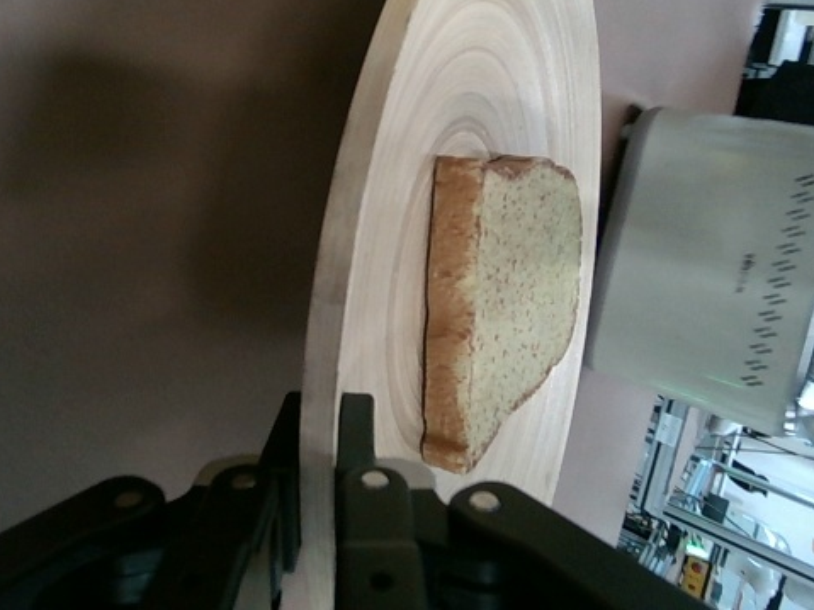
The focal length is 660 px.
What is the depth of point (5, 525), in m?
0.160
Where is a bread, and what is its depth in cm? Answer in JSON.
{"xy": [503, 265], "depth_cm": 25.9}
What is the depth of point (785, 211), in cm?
44.9
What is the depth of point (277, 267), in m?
0.219
